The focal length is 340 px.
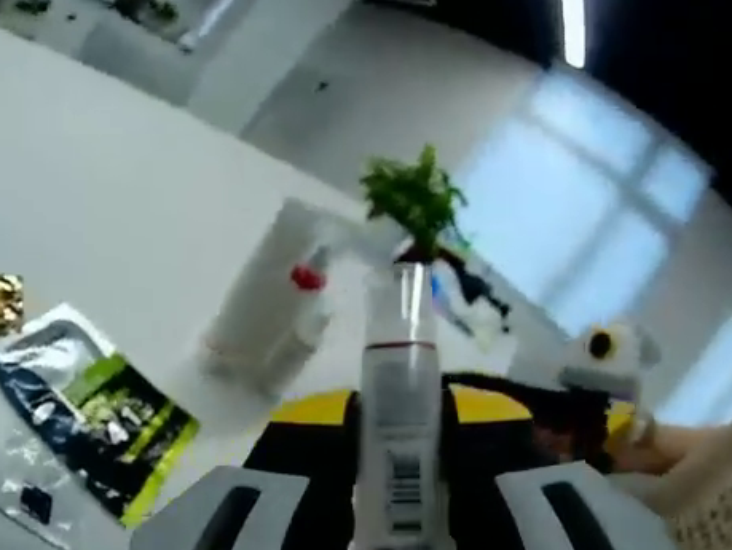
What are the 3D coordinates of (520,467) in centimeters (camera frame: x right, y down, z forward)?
(3.5, 4.6, 6.4)

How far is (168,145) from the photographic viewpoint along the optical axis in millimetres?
623

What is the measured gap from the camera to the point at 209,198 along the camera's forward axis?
1.935 feet

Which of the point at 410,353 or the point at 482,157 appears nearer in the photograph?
the point at 410,353

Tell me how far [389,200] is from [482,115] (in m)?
1.84

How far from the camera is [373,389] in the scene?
0.11m

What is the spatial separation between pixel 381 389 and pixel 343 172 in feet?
9.28

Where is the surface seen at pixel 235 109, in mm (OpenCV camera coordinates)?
(-1163, -1405, 2526)

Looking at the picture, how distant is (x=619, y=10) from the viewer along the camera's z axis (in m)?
1.23

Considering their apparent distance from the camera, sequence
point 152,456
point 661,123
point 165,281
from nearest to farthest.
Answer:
point 152,456, point 165,281, point 661,123

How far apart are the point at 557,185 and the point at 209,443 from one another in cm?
245.2

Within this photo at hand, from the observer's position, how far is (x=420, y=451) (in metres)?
0.09

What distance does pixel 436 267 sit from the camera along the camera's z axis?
104.9cm

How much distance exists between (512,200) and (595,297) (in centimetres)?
90.9

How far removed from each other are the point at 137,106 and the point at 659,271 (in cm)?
283.9

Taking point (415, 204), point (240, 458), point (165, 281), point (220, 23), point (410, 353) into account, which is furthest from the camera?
point (220, 23)

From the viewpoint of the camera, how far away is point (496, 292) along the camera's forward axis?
2202 mm

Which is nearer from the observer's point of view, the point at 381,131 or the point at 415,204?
the point at 415,204

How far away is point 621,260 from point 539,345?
0.82 meters

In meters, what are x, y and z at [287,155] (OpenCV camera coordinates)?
(-0.766, -1.135, 3.056)

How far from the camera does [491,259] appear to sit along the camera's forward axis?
2.24 meters

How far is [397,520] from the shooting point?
0.09m
